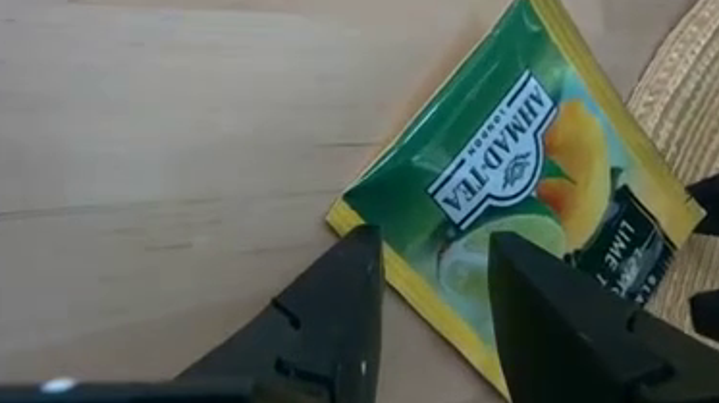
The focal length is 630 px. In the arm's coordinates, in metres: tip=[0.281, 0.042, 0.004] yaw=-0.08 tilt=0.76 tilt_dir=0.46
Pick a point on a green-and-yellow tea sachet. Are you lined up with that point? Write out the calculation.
Green-and-yellow tea sachet: pixel (531, 170)
Spot straight below the gripper: (436, 254)
Gap right in the image ~ 0.021 m
Gap up in the image ~ 0.015 m
Image right, in the arm's axes = (cos(yaw), sin(yaw)) = (cos(-0.08), sin(-0.08)) = (0.997, -0.080)
Image up, in the arm's axes = (-sin(yaw), cos(yaw)) = (0.080, 0.997)
Move = gap right * image right + gap up * image up = 0.021 * (0.997, -0.080) + 0.015 * (0.080, 0.997) = (0.022, 0.013) m
Target = tip + move = (0.281, 0.042) + (0.022, 0.013) = (0.303, 0.055) m
Length of the move = sqrt(0.022**2 + 0.013**2) = 0.026 m
Lined up (within 0.02 m)? 0.026 >= 0.02, so no
